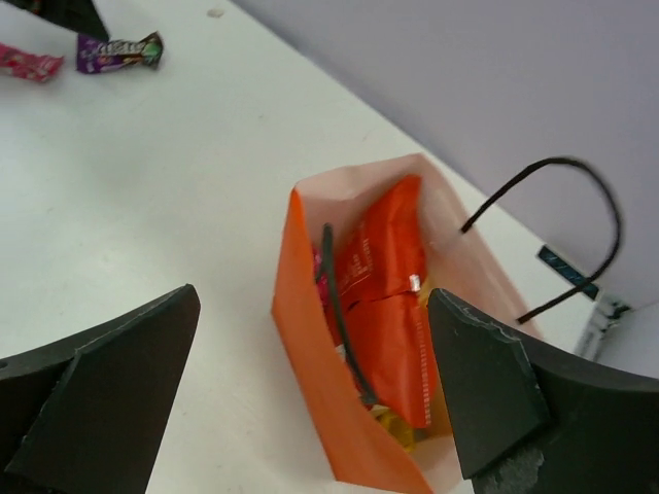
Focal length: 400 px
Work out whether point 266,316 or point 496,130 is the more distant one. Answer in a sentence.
Point 496,130 is farther.
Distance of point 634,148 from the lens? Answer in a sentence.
It's about 0.494 metres away.
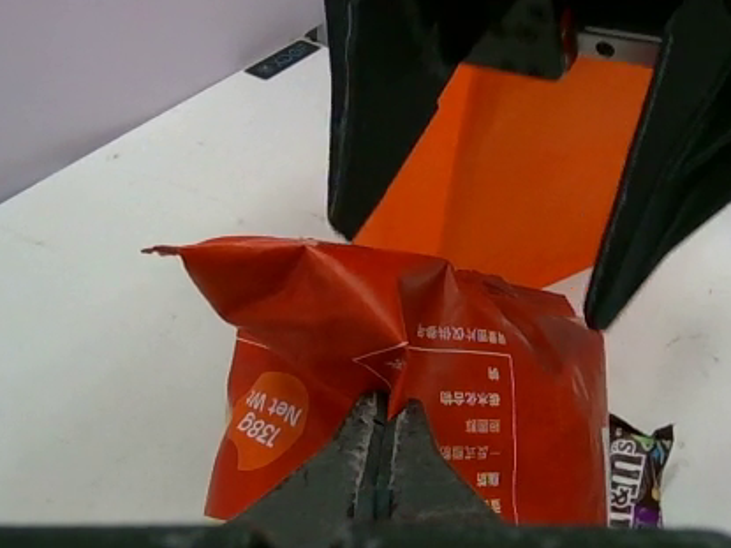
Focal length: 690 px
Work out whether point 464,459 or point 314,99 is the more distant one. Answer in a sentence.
Point 314,99 is farther.
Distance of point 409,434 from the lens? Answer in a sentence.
It's about 0.116 metres away.
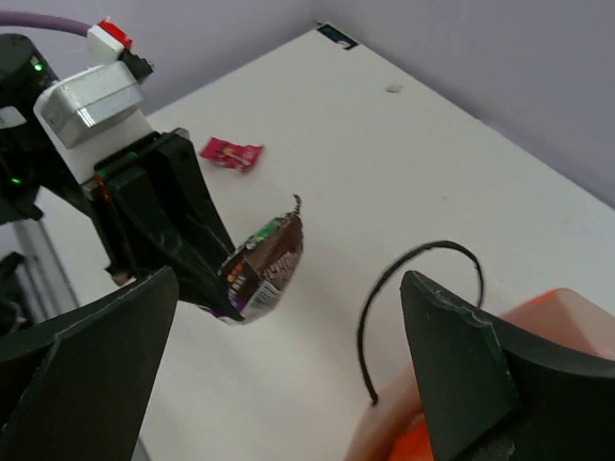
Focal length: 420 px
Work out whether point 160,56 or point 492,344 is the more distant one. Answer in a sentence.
Point 160,56 is farther.
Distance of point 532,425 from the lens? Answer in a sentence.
It's about 0.065 metres away.
